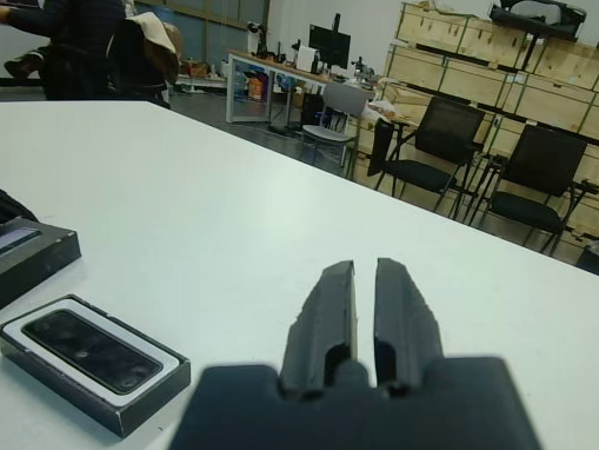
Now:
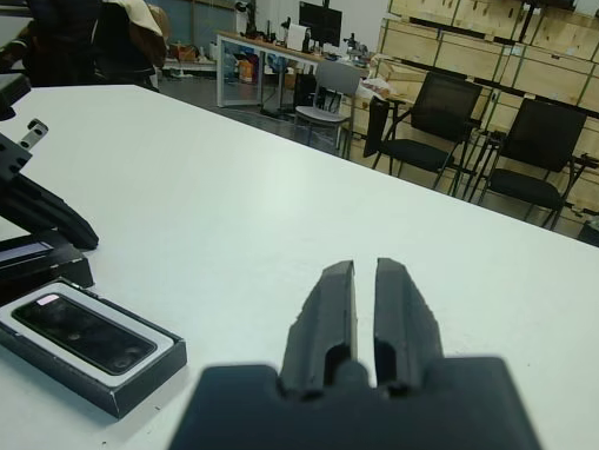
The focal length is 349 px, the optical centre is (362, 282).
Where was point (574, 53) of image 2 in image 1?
[576, 82]
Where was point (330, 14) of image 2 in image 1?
[339, 38]
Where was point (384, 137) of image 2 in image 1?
[388, 157]
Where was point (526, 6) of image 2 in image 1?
[529, 36]
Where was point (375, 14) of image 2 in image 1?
[383, 40]
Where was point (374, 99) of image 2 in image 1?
[380, 121]
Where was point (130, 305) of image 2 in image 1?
[136, 323]
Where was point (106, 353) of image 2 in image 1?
[113, 372]
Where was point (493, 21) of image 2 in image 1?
[497, 50]
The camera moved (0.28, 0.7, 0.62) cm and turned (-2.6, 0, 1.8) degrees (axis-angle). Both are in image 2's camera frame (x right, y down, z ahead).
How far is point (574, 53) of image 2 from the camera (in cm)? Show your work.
In image 1: (576, 82)
Lens distortion: small
Without the rotation = (576, 82) rotated by (2.6, 0, -1.8) degrees = (575, 53)
Parallax in x = 575 - 574 = 1 px, too small to triangulate
Depth ≈ 231.0 cm
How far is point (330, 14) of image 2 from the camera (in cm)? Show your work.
In image 1: (339, 38)
Lens distortion: small
Without the rotation = (339, 38) rotated by (2.6, 0, -1.8) degrees = (330, 15)
Parallax in y = 15 - 14 = 1 px, too small to triangulate
Depth ≈ 326.4 cm
